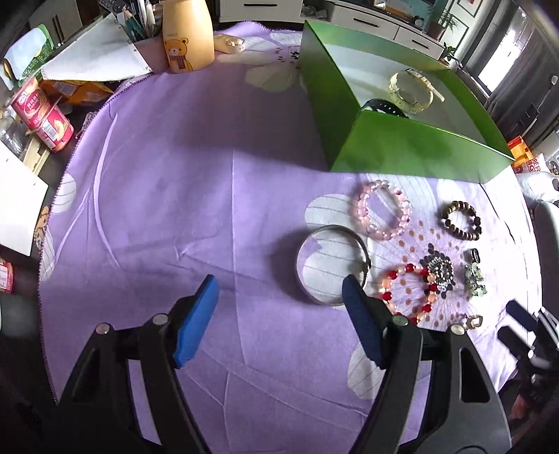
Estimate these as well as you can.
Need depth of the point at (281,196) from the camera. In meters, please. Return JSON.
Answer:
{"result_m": 0.166}
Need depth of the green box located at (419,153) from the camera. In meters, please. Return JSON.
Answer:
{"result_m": 0.152}
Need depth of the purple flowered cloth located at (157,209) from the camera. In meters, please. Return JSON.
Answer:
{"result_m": 0.152}
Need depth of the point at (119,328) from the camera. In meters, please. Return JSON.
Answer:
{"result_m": 0.114}
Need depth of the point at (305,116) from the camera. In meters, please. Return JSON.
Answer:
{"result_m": 0.203}
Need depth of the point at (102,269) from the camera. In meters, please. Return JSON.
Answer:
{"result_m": 0.128}
